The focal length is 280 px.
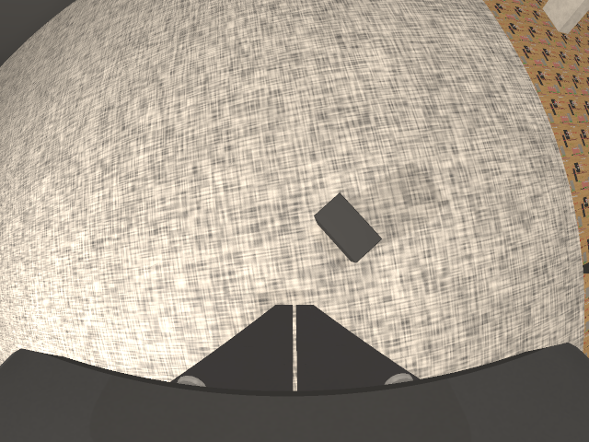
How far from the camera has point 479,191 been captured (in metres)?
0.32

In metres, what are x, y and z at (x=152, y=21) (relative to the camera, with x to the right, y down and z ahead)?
(-0.300, -0.420, 0.440)

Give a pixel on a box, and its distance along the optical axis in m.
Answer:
[347,228], 0.265 m

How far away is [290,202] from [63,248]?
16.97 inches

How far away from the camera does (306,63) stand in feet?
1.23

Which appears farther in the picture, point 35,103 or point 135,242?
point 35,103

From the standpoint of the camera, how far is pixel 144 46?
430 mm

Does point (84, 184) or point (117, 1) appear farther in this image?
point (117, 1)

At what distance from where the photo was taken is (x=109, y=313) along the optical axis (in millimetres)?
370

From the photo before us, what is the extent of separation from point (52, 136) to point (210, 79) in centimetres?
40.1

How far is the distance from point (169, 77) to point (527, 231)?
609mm

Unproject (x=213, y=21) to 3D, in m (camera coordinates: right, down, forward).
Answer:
(-0.147, -0.363, 0.413)

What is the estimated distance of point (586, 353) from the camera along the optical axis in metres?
0.97

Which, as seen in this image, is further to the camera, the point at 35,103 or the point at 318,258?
the point at 35,103

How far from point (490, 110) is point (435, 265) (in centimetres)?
25.3

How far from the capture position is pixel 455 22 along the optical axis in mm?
356

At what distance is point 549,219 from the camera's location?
0.987 ft

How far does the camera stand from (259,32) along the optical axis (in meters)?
0.40
